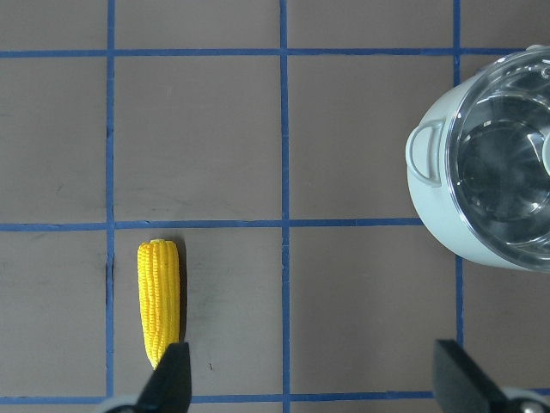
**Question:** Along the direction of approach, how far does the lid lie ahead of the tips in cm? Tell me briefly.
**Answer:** Approximately 35.1 cm.

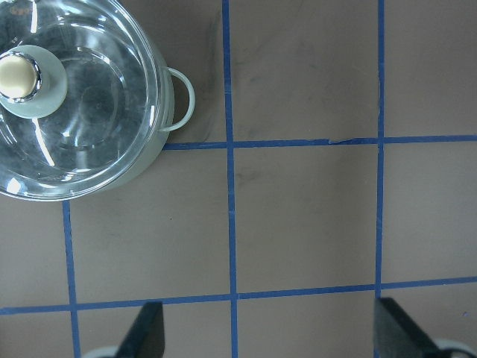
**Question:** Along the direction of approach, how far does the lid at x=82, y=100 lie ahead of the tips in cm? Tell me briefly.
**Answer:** Approximately 27.7 cm.

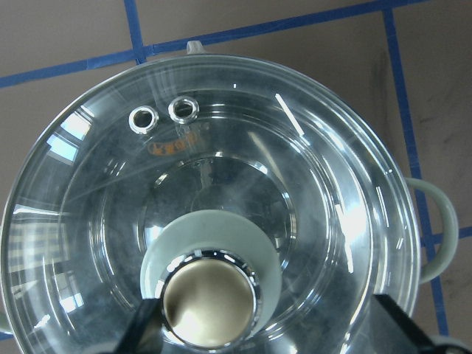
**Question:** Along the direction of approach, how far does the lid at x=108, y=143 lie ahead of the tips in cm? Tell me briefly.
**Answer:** Approximately 4.7 cm.

